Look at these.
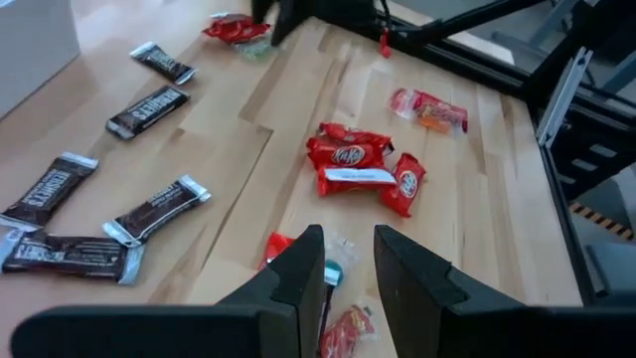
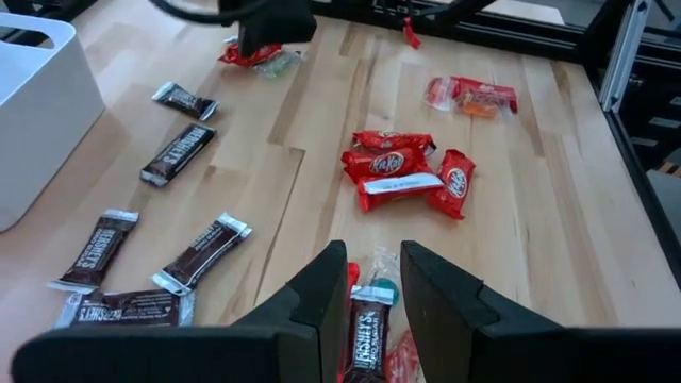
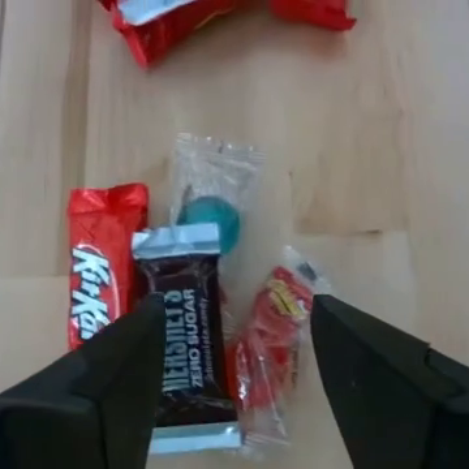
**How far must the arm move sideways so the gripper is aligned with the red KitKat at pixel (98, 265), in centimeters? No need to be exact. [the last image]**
left by 5

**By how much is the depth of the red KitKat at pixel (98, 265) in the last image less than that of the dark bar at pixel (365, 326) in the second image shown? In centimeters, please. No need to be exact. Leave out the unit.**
8

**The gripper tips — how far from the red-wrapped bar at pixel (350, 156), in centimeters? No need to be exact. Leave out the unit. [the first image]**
23

